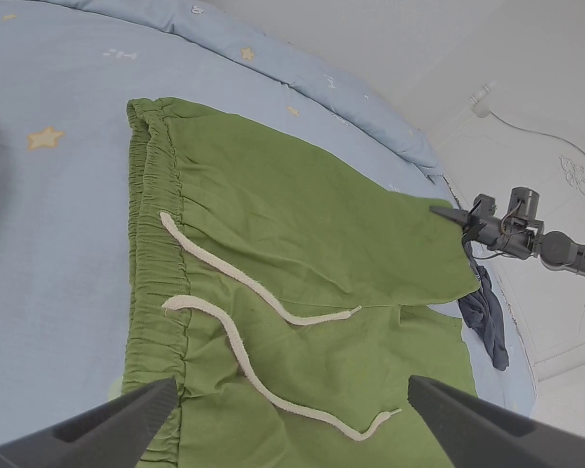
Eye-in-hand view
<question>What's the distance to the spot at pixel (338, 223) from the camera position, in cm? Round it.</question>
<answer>31 cm.</answer>
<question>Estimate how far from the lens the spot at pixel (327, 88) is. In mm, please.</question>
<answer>About 618 mm.</answer>
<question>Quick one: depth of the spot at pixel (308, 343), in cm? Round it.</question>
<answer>Around 18 cm.</answer>
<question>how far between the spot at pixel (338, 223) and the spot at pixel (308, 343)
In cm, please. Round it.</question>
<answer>Roughly 17 cm in a straight line.</answer>
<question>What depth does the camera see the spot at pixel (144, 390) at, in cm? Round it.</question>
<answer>Its depth is about 7 cm.</answer>
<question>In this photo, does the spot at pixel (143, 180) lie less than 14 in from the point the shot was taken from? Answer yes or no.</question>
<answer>Yes</answer>
